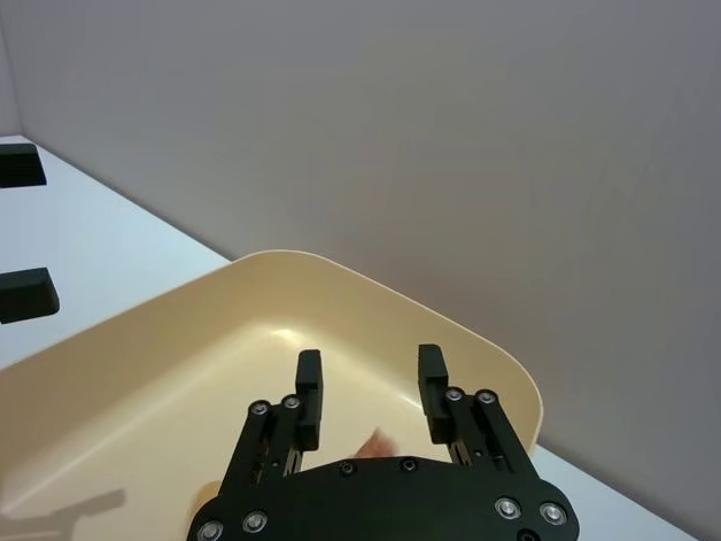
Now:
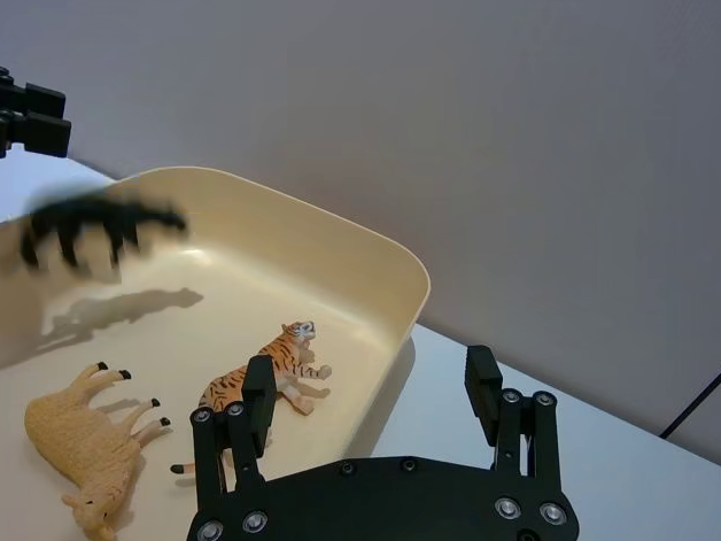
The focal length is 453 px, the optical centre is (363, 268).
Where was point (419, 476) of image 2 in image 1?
on the gripper
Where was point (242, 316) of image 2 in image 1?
[328, 408]
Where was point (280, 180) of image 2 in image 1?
[373, 266]
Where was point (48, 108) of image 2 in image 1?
moved
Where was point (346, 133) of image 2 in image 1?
[450, 229]
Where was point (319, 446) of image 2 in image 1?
out of view
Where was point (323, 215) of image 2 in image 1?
[420, 311]
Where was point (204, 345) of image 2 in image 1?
hidden
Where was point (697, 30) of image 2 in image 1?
out of view
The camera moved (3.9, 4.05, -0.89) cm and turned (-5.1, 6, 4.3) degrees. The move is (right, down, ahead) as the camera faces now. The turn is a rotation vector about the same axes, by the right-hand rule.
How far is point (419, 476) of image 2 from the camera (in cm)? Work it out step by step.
Match in image 1: it moves with the camera, so can't triangulate
Depth ≈ 10.9 cm
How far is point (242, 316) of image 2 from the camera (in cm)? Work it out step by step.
Match in image 1: (328, 408)
Lens distortion: small
Without the rotation = (328, 408) rotated by (5.1, -6, -4.3) degrees = (290, 370)
Shift in y = 370 - 316 = 54 px
Pixels from centre = 370 - 268 = 102 px
Depth = (focal length × move down - pixels from centre × move ahead) / shift = (453 × 4.05 - 102 × (-0.89)) / 54 = (1834.65 - (-90.78)) / 54 = 1925.43 / 54 = 35.7 cm
